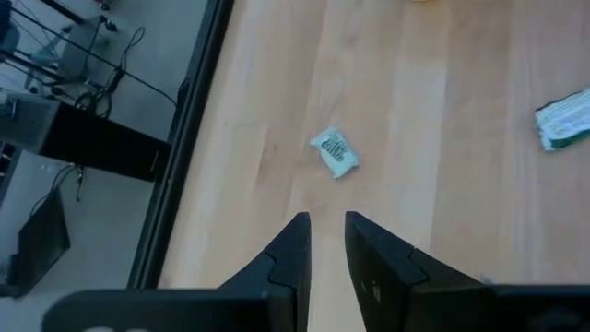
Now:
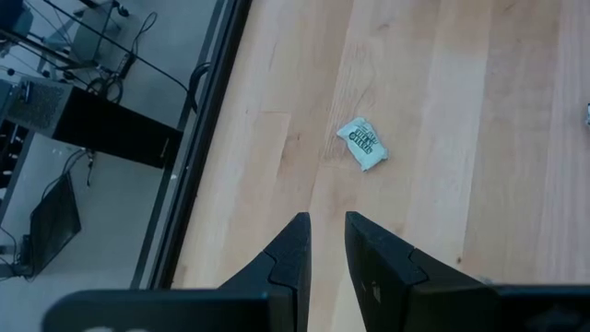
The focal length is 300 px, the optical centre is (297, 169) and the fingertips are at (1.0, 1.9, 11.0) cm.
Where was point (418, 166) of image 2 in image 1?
[387, 172]
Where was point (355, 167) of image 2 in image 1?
[327, 175]
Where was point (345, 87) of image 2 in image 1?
[317, 98]
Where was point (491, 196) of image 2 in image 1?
[455, 199]
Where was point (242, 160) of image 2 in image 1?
[222, 171]
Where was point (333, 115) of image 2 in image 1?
[306, 126]
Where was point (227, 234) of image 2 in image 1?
[208, 243]
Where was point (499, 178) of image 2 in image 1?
[461, 181]
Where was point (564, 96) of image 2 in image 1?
[516, 103]
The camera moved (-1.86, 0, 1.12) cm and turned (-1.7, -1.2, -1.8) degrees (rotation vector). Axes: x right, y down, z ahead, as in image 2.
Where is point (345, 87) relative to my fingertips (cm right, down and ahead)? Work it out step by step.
In image 1: (317, 98)
Lens distortion: small
With the camera's turn undone = (317, 98) rotated by (1.7, 1.2, 1.8) degrees = (326, 89)
Disparity in x = 326 - 345 = -19 px
Pixels from centre = 326 - 297 = 29 px
Depth = (focal length * move right - pixels from centre * move ahead) / disparity = (300 * (-1.86) - 29 * 1.12) / (-19) = (-558 - 32.48) / (-19) = -590.48 / (-19) = 31.1 cm
Right of the camera = (x - centre x) * depth / focal length = (345 - 297) * 31.1 / 300 = 5.0 cm
Down from the camera = (y - centre y) * depth / focal length = (87 - 169) * 31.1 / 300 = -8.5 cm
Offset = (right, down, depth) - fingertips = (5.0, -8.5, 31.1) - (1.0, 1.9, 11.0) = (4.0, -10.4, 20.1) cm
Between the fingers? no
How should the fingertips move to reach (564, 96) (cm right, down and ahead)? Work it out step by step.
In image 1: (516, 103)
Lens distortion: small
With the camera's turn undone = (516, 103) rotated by (1.7, 1.2, 1.8) degrees = (529, 100)
Disparity in x = 529 - 564 = -35 px
Pixels from centre = 529 - 297 = 232 px
Depth = (focal length * move right - pixels from centre * move ahead) / disparity = (300 * (-1.86) - 232 * 1.12) / (-35) = (-558 - 259.84) / (-35) = -817.84 / (-35) = 23.4 cm
Right of the camera ~ 21.1 cm
Down from the camera ~ -5.8 cm
Offset = (right, down, depth) - fingertips = (21.1, -5.8, 23.4) - (1.0, 1.9, 11.0) = (20.1, -7.7, 12.4) cm
Between the fingers? no
